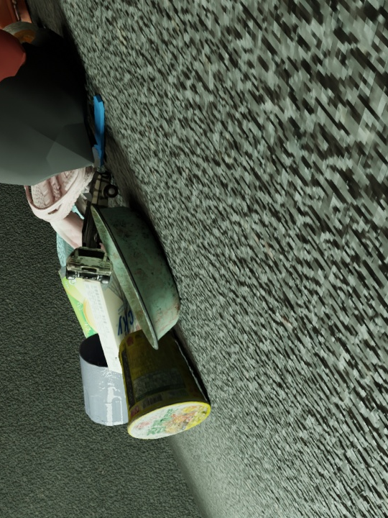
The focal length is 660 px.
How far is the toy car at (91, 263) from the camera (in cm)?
69.5
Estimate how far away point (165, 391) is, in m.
0.73
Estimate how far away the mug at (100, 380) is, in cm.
93.4
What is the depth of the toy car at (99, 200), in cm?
73.5
